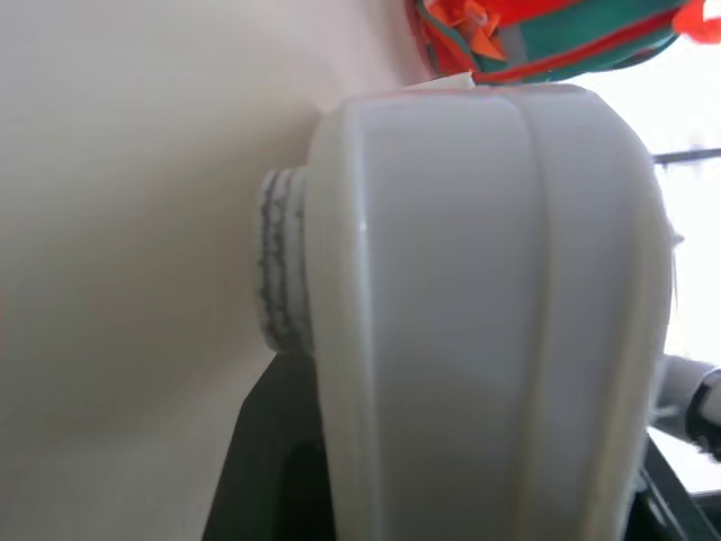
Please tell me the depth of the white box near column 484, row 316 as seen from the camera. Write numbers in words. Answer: Five centimetres
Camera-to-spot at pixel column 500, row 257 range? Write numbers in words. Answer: Five centimetres
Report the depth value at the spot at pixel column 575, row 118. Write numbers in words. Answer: Six centimetres
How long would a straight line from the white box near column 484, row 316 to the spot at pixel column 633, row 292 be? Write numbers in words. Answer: Two centimetres
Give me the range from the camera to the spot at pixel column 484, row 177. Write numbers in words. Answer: Five centimetres
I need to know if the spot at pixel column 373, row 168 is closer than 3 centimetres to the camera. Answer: No
